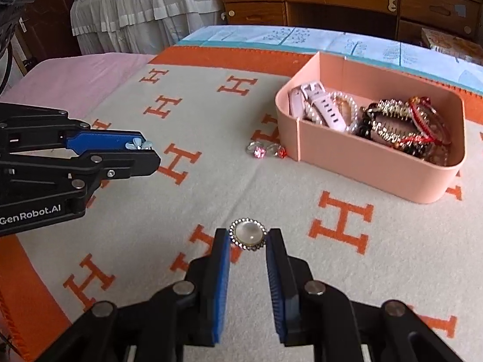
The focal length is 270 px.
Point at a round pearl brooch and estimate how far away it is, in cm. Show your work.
Location: (247, 234)
Edges: (243, 249), (250, 218)
Size in the image = √((250 − 243)² + (249 − 218)²) = 32 px
True size ≈ 1.6 cm
Depth = focal length × true size / size in the image = 270 × 1.6 / 32 = 13.5 cm
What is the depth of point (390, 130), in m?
0.231
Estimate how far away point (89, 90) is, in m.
0.756
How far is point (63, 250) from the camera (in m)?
0.215
